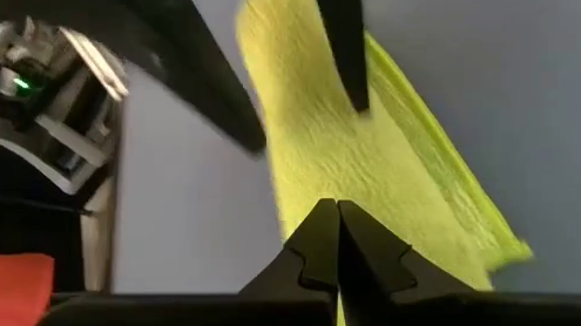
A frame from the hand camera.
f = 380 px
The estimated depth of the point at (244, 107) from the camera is 135 mm.
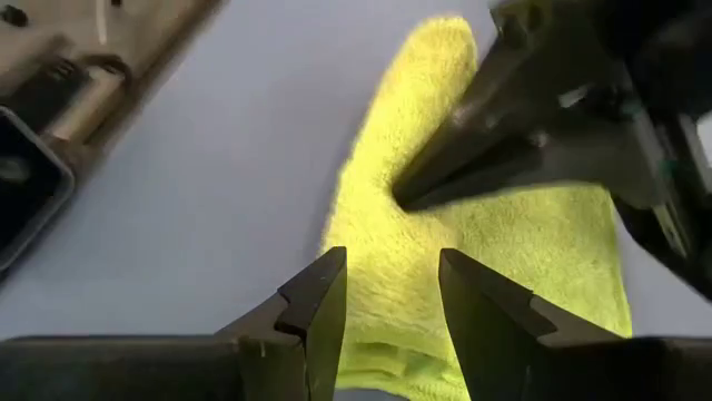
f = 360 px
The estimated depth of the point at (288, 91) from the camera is 223 mm.
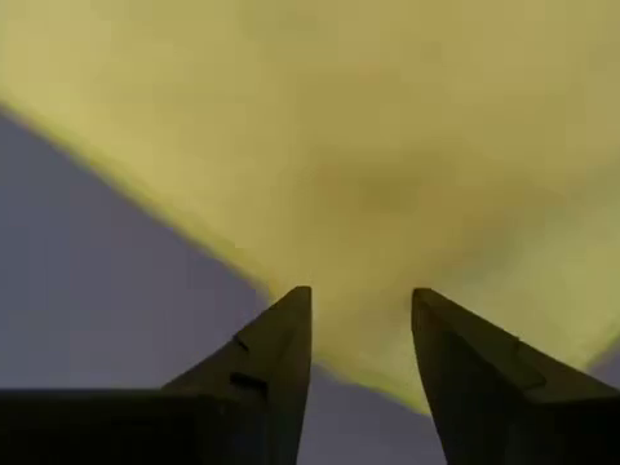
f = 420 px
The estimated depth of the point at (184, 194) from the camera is 187 mm.
